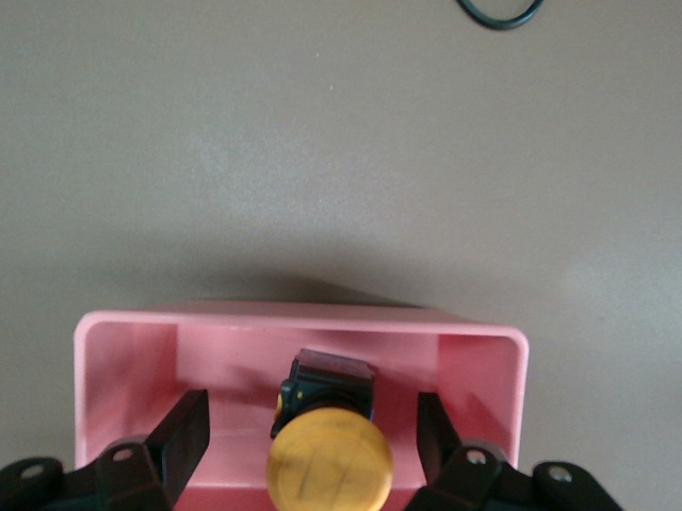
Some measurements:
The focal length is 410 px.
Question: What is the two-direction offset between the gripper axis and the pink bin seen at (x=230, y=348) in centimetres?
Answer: Left 4.3 centimetres / up 1.2 centimetres.

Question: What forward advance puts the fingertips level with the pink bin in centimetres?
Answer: ~3.5 centimetres.

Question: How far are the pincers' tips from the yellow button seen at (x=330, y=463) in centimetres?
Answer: ~4.3 centimetres.

